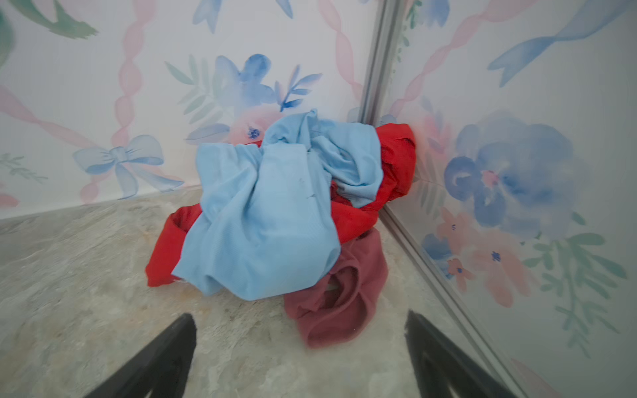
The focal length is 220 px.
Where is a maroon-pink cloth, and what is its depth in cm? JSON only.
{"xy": [341, 286], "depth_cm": 30.2}
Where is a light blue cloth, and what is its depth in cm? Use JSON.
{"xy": [261, 220], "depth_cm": 28.2}
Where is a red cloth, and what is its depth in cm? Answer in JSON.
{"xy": [165, 245], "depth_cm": 29.7}
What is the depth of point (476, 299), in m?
0.34
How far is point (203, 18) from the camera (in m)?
0.34
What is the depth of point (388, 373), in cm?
25.2
